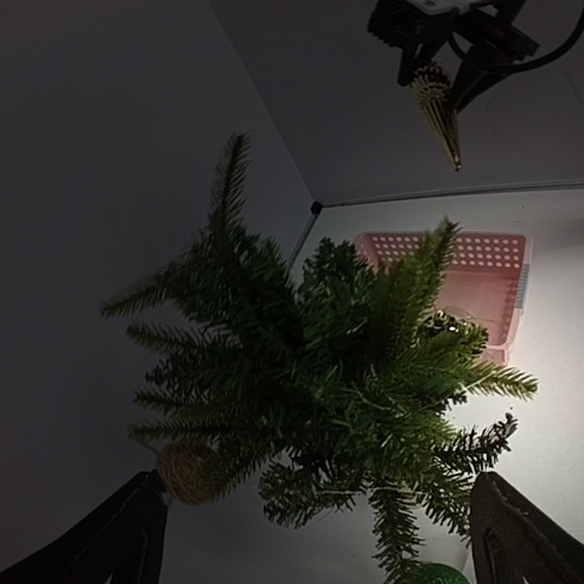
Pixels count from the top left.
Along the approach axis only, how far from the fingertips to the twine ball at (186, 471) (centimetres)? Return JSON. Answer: {"estimate_cm": 12.4}
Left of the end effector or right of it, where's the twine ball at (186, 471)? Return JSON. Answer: {"estimate": "left"}
